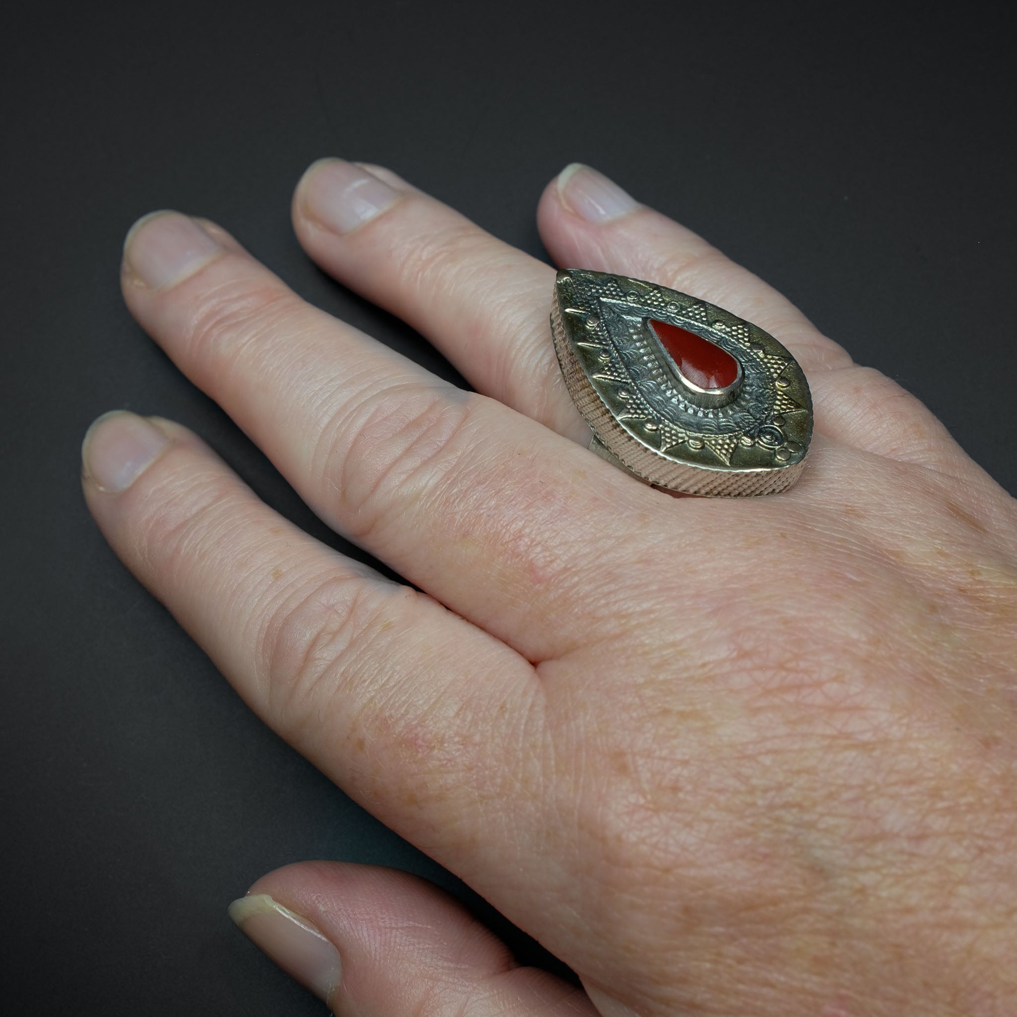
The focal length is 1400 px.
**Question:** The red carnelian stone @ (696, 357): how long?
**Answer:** close to 1.3 centimeters

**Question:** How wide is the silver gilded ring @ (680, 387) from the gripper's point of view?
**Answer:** Maybe 2.3 centimeters.

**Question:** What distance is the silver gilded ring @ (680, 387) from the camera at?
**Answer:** It's 16.9 centimeters away.

